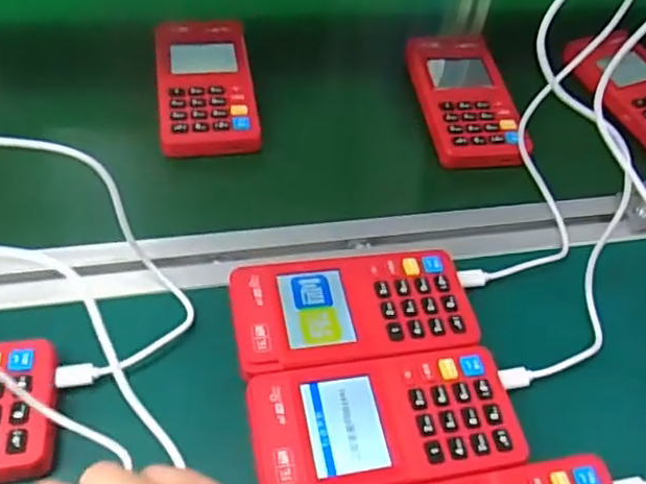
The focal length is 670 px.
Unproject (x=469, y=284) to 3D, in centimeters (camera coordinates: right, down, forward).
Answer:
(9.0, 2.6, 40.7)

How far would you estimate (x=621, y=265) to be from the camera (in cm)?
40.7

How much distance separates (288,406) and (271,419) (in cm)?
1.1

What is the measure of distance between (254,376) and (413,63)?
0.320 m

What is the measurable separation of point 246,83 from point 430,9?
0.475 metres

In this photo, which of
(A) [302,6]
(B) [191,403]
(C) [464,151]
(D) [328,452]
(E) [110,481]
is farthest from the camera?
(A) [302,6]

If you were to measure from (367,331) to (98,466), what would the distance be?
0.517 feet

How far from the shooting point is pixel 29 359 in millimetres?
343

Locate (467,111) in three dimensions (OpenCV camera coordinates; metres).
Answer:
(0.110, -0.100, 0.502)

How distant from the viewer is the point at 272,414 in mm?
329

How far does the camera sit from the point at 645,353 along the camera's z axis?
386 millimetres

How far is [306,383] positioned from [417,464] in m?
0.069

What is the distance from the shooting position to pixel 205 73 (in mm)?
513

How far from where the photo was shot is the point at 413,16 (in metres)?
0.904

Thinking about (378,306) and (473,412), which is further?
(378,306)

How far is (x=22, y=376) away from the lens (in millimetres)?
337

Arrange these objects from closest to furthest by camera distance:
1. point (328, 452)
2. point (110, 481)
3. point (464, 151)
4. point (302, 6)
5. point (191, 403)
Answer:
point (110, 481) → point (328, 452) → point (191, 403) → point (464, 151) → point (302, 6)

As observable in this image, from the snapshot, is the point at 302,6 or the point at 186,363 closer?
the point at 186,363

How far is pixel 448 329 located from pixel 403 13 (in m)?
0.654

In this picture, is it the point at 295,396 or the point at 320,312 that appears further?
the point at 320,312

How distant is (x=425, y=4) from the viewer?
89.4 cm

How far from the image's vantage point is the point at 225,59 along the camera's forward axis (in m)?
0.526

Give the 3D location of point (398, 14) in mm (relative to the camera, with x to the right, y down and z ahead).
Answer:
(104, -316, 919)
